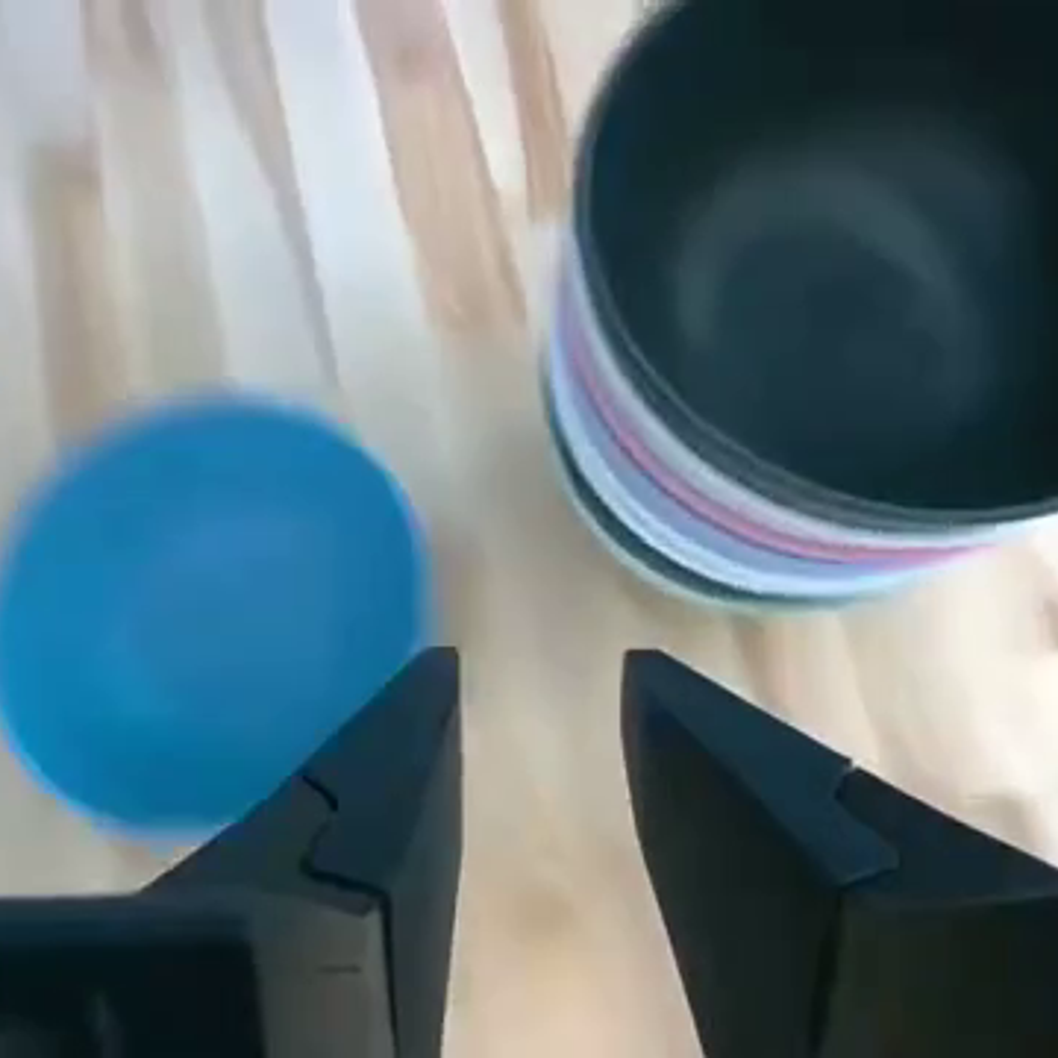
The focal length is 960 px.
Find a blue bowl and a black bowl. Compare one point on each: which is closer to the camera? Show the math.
Blue bowl: pixel (207, 601), depth ≈ 36.8 cm
Black bowl: pixel (927, 239), depth ≈ 27.7 cm
Compare the depths: 27.7 < 36.8
Closer to the camera: black bowl
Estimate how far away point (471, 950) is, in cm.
34.3
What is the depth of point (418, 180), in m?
0.432
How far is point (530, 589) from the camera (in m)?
0.379
